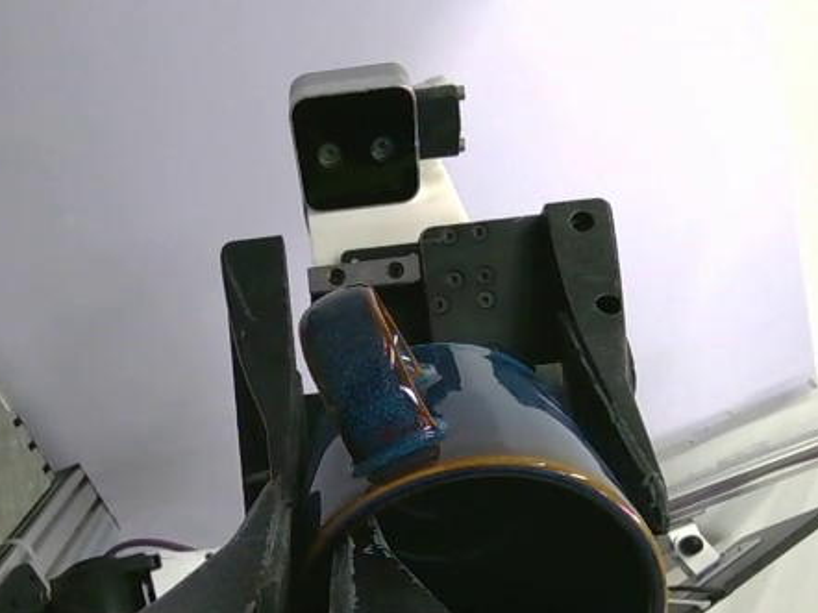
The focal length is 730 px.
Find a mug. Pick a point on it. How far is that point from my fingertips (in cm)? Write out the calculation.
Where the fingertips would meet: pixel (323, 502), depth ≈ 14.9 cm
Mug: pixel (448, 449), depth ≈ 11.4 cm
Forward = object depth − fingertip depth = 11.4 − 14.9 = -3.5 cm
Right of the fingertips ≈ 2.1 cm
Down from the fingertips ≈ -1.2 cm
Distance = √(forward² + right² + down²) = √((-3.5)² + 2.1² + (-1.2)²) = 4.3 cm
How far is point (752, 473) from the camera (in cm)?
84.1
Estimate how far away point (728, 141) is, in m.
0.77
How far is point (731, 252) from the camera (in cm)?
81.8
